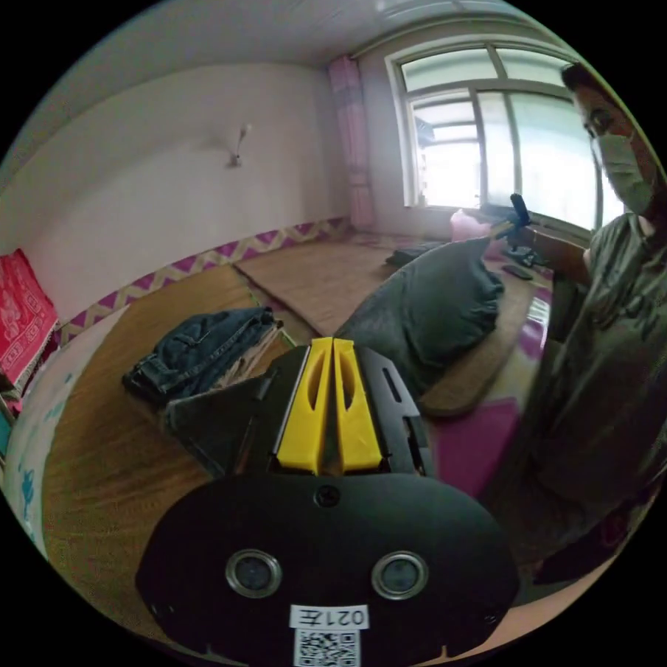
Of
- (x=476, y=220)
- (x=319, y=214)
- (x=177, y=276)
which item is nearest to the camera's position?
(x=476, y=220)

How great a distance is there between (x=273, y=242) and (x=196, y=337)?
184.9cm

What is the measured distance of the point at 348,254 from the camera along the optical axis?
55.96 inches

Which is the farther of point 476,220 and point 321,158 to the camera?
point 321,158

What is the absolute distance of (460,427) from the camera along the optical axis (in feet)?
1.051

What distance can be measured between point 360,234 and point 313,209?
620 mm

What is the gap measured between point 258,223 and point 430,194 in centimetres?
178.9

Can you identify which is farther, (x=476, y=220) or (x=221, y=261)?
(x=221, y=261)

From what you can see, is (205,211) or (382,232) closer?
(205,211)

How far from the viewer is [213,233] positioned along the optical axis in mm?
1659

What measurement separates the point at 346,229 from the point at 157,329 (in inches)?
93.72

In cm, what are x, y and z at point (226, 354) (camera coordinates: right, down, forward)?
(-25.9, 4.9, 46.3)

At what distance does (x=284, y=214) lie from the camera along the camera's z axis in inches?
78.46

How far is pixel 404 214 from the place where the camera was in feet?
6.259

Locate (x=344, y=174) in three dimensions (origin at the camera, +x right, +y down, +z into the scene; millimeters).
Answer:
(132, -1955, 2119)

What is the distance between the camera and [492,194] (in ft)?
4.028

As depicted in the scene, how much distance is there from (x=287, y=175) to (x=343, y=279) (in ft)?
5.659

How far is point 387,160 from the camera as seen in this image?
1.690 m

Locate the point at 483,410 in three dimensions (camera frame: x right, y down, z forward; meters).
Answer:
(0.301, 0.152, 0.334)

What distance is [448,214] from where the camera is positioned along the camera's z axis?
158.7 centimetres

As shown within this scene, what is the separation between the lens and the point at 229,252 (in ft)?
5.985

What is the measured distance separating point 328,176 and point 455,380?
256.7 centimetres

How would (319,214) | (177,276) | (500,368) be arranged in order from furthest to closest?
(319,214) > (177,276) > (500,368)
